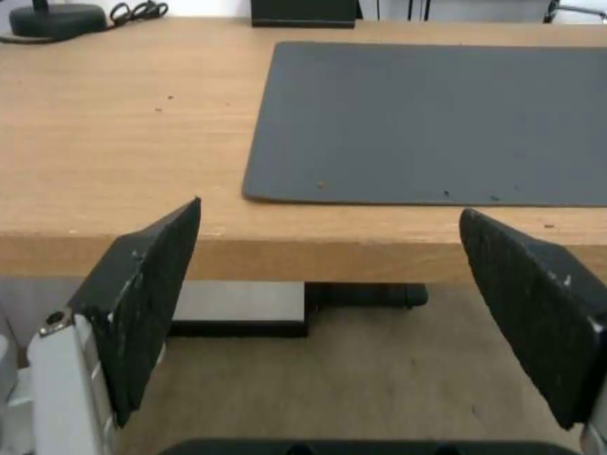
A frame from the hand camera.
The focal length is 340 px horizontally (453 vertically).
In three-dimensional space, how far apart are the surface at (x=140, y=214) and the surface at (x=411, y=224) (mm)? No need to be exact. Return JSON. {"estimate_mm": 159}
Which of the surface at (x=419, y=138) and the surface at (x=393, y=349) is at the greater distance from the camera? Return JSON. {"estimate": "surface at (x=393, y=349)"}
In three-dimensional space, how far apart are the surface at (x=562, y=263) and the surface at (x=419, y=138) (mm)? No need to be exact. Return JSON. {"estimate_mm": 194}
In this picture, how far from the camera is the surface at (x=411, y=224) (mm)? No need to be exact. Return JSON. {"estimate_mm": 194}
